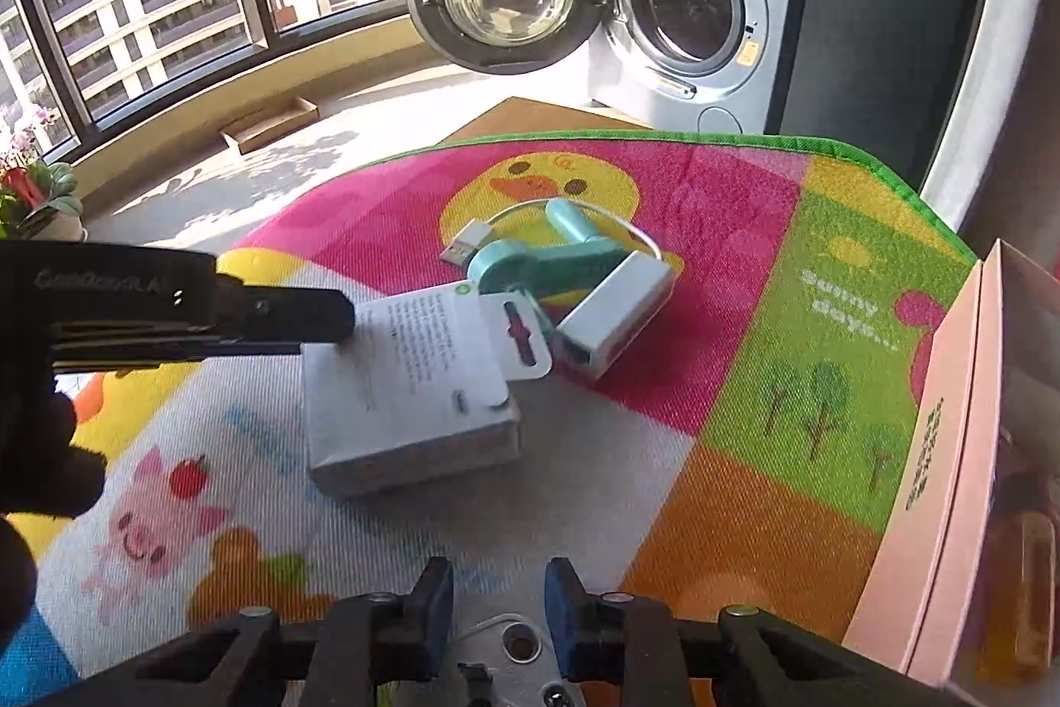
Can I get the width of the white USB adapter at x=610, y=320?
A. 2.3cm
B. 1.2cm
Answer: A
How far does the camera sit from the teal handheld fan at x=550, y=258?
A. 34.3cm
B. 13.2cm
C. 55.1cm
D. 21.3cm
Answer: D
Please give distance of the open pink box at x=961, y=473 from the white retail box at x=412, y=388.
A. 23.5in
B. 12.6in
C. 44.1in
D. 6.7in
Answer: D
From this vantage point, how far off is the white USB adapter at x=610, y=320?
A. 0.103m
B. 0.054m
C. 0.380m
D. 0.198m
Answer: D
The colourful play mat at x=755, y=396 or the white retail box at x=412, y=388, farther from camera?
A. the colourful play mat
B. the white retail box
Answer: A
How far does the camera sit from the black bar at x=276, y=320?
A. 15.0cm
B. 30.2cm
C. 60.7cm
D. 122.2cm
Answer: A
